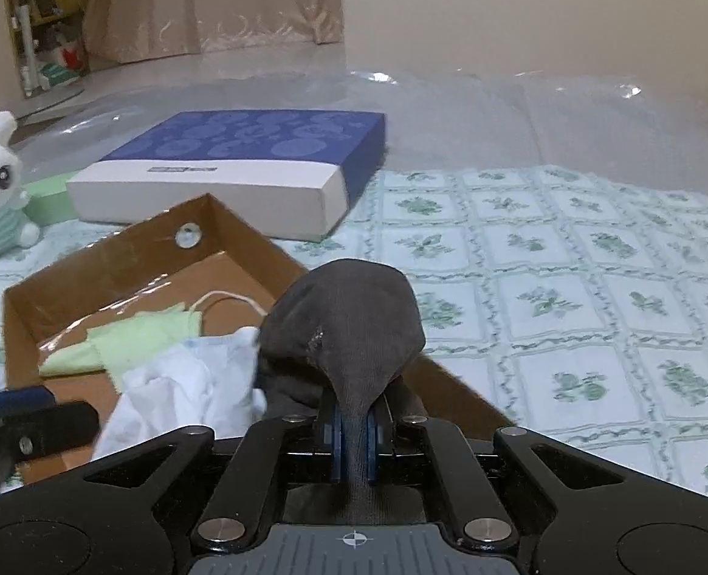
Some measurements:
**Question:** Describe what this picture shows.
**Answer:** A black gripper holds a dark grey cloth by an open cardboard box with white and light green fabric in it, on a surface covered with a green and white floral sheet.

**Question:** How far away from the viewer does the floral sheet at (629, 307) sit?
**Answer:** 33.0 cm

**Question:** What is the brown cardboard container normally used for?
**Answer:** It is normally used for holding or storing things.

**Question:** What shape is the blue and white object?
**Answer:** It is a flat rectangular box.

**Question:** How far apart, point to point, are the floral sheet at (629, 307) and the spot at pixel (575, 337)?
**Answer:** 7.2 cm

